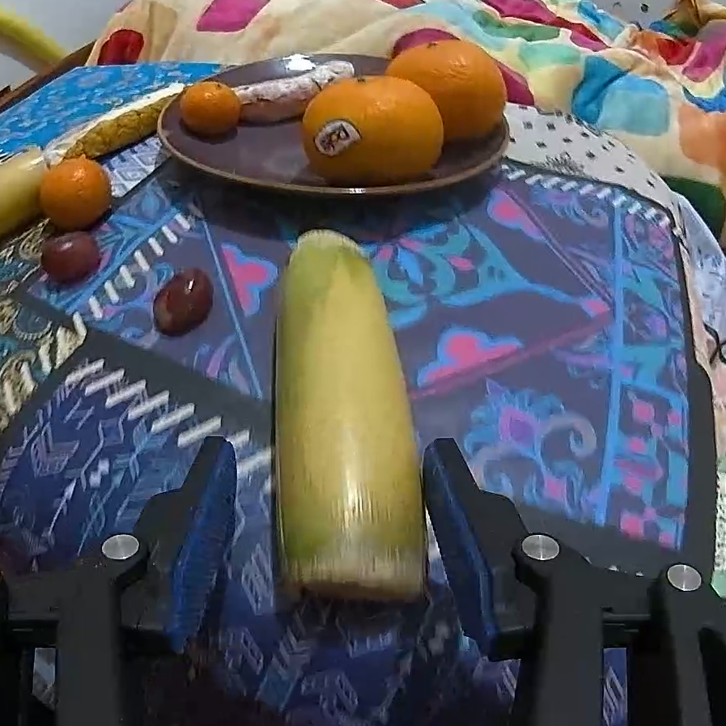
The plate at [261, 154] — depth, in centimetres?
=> 24.8
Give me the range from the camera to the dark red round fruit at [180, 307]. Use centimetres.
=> 17.0
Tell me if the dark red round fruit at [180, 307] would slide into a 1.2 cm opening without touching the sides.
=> No.
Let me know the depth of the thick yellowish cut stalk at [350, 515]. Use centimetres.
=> 10.3
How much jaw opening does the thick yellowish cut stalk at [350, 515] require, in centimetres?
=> 3.4
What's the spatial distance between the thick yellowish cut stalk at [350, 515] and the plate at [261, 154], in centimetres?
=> 20.0
